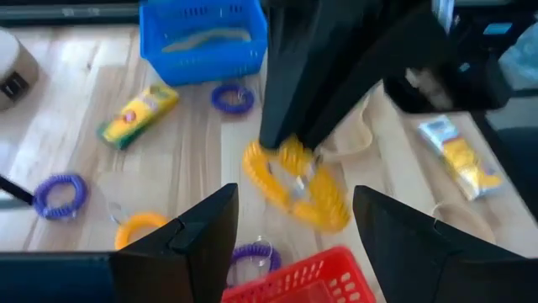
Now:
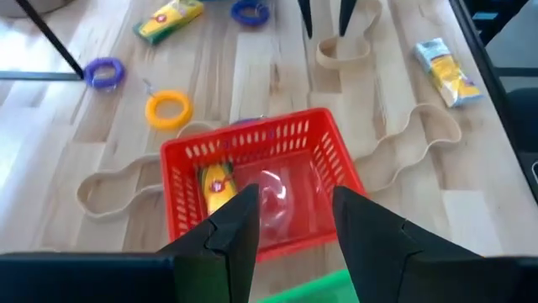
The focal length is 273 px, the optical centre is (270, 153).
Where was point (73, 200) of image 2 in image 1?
out of view
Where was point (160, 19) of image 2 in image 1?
[128, 119]
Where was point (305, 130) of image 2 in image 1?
[319, 267]
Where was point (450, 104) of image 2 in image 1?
[471, 197]
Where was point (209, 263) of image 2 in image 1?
on the gripper
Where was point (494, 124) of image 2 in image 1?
[523, 214]
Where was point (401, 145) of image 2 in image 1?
hidden
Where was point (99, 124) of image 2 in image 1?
hidden
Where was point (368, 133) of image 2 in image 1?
hidden
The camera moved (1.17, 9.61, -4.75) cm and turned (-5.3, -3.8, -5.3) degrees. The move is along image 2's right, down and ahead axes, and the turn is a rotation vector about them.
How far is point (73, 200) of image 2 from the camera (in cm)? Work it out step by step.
Match in image 1: out of view, so can't triangulate
Depth by eye ≈ 26.6 cm
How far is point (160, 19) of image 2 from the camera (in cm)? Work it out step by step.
Match in image 1: (128, 119)
Lens distortion: small
Corrected for the turn = (128, 119) rotated by (5.3, 3.8, 5.3) degrees = (153, 82)
Shift in y = 82 - 19 = 63 px
Pixels from centre = 82 - 153 = -71 px
Depth = (focal length × move down - pixels from centre × move ahead) / shift = (273 × 9.61 - (-71) × (-4.75)) / 63 = (2623.53 - 337.25) / 63 = 2286.28 / 63 = 36.3 cm
